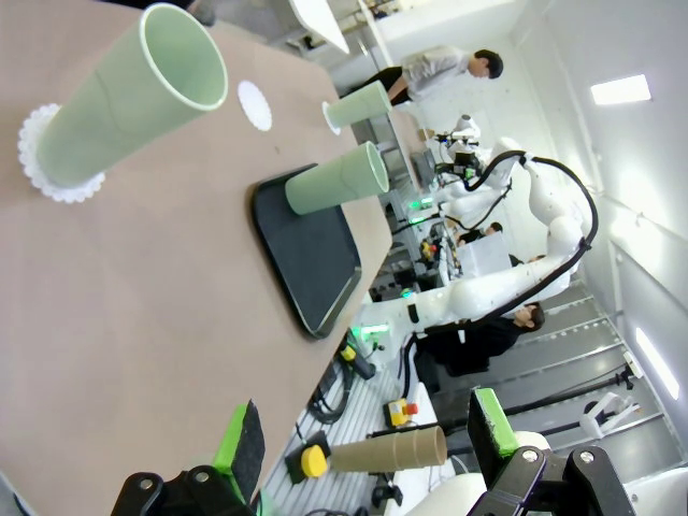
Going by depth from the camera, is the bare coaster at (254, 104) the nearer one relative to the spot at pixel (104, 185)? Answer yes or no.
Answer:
No
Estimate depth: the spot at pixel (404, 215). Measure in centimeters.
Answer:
250.0 cm
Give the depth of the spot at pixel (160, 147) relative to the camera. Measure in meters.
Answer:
0.398 m
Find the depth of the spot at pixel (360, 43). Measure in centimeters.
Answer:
361.7 cm
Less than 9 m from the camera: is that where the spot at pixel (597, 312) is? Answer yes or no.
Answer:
Yes
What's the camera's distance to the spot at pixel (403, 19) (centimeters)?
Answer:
352.7 cm
